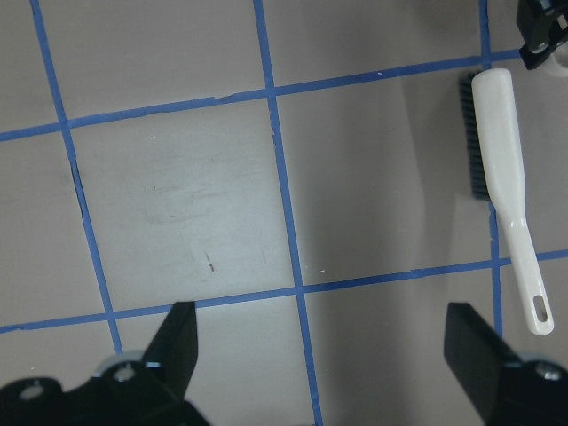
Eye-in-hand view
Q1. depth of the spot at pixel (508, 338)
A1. 520 mm

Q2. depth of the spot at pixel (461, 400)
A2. 538 mm

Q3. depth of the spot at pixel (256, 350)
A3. 525 mm

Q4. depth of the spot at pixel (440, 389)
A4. 535 mm

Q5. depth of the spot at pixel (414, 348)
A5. 524 mm

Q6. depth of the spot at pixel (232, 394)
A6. 538 mm

